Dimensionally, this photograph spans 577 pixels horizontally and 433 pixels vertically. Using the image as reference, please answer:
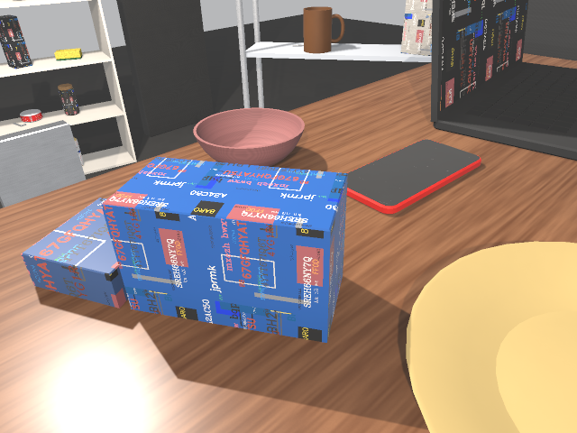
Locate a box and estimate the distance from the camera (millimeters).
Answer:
[232, 244], 242 millimeters

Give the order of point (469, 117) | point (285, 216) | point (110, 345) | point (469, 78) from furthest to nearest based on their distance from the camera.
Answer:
point (469, 78), point (469, 117), point (110, 345), point (285, 216)

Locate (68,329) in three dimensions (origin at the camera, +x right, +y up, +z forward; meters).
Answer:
(-0.137, -0.071, 0.280)

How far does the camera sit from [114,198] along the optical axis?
0.255m

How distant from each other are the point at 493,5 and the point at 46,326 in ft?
2.090

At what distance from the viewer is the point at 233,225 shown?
0.235m

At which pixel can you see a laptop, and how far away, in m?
[498,79], 0.670 m

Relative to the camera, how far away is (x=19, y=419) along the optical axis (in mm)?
228

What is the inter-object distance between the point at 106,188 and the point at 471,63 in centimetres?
47.0

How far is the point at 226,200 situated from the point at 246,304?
6.3 centimetres

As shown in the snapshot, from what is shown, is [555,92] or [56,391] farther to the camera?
[555,92]

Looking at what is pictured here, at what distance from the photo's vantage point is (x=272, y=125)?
19.93 inches

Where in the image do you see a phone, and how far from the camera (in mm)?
[408,175], 425 mm

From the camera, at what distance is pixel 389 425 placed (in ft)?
0.722

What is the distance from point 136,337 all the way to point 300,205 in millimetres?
130

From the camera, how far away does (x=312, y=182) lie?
264 mm

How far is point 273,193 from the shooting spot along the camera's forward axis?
25.4cm

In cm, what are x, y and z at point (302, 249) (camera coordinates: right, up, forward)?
(0.7, -1.7, 23.2)

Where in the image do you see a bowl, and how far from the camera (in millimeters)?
[250,134], 510 millimeters

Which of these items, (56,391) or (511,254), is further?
(511,254)

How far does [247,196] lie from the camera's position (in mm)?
252
